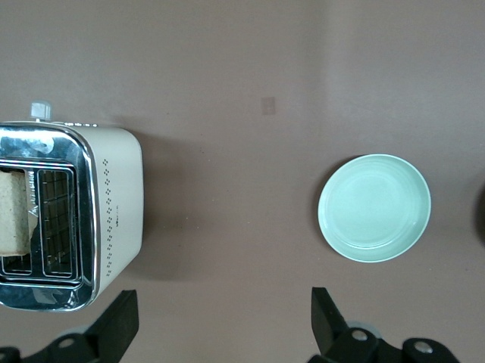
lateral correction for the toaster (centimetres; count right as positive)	-21
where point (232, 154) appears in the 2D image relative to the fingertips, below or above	above
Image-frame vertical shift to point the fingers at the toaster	up
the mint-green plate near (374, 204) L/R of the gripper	right
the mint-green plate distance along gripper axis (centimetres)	37
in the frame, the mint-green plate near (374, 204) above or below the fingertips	above
